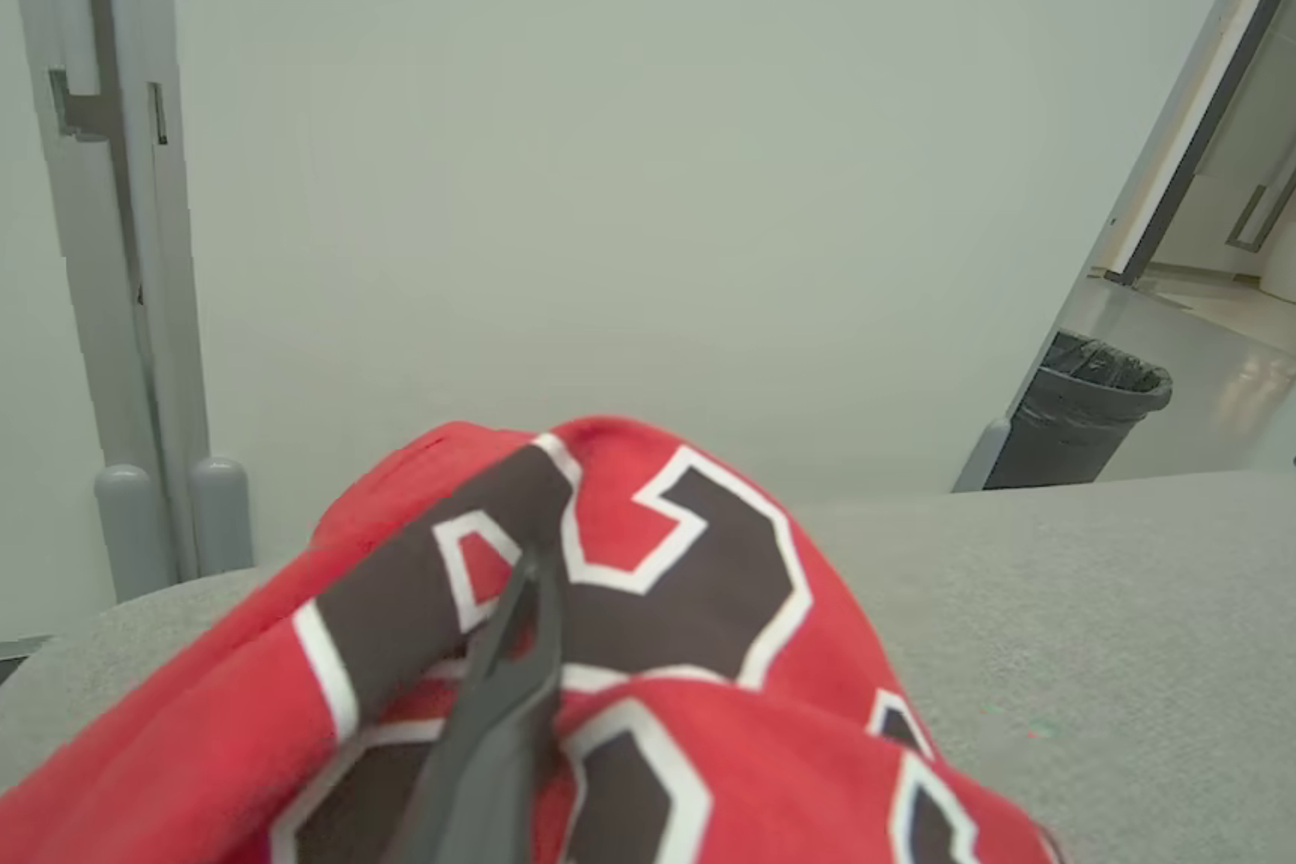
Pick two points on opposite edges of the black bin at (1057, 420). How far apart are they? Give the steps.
Real span ≈ 13.9 cm
Edges: (1019, 401), (1117, 450)
Span in pixels = √((1117 − 1019)² + (450 − 401)²) = 110 px
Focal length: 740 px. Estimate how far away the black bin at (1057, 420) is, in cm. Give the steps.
Distance = focal length × real span / span in pixels = 740 × 13.9 / 110 = 93.5 cm
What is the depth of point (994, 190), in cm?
71.8
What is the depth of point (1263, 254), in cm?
288.7
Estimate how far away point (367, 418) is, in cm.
60.5
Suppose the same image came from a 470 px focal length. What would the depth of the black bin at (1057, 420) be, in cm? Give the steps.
Distance = focal length × real span / span in pixels = 470 × 13.9 / 110 = 59.4 cm
